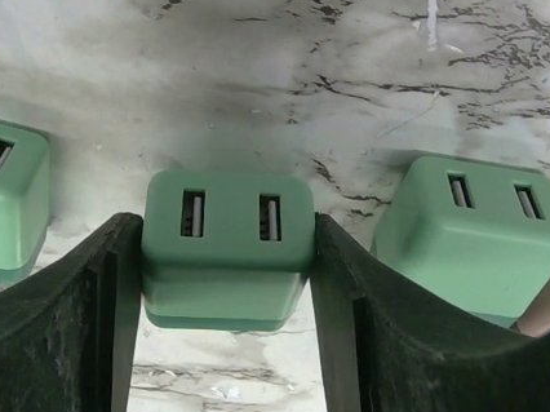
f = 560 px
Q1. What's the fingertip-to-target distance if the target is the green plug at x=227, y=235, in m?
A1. 0.018

